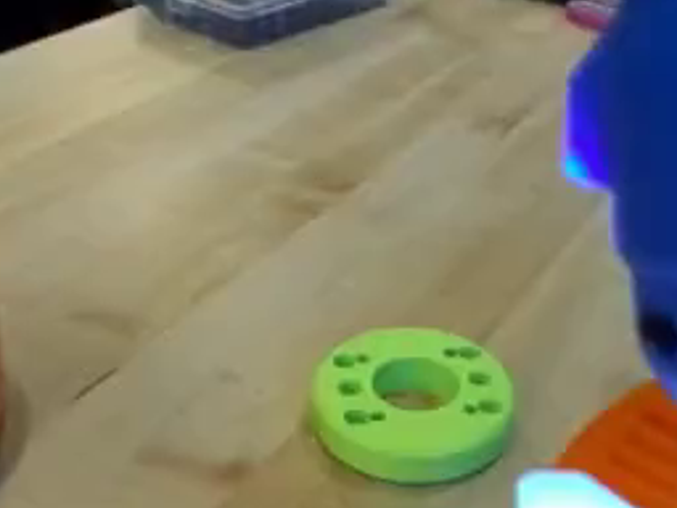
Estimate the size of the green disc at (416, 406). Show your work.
Real size ~ 8.4 cm
Edge pixels: (313, 406), (511, 406)
Size in pixels = 511 - 313 = 198 px
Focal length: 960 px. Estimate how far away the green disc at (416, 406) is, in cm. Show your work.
Distance = focal length * real size / size in pixels = 960 * 8.4 / 198 = 40.7 cm
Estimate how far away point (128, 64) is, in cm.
71.3
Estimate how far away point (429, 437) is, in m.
0.391
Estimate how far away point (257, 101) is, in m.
0.682
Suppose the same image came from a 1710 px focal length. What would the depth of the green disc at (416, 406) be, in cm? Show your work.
Distance = focal length * real size / size in pixels = 1710 * 8.4 / 198 = 72.5 cm
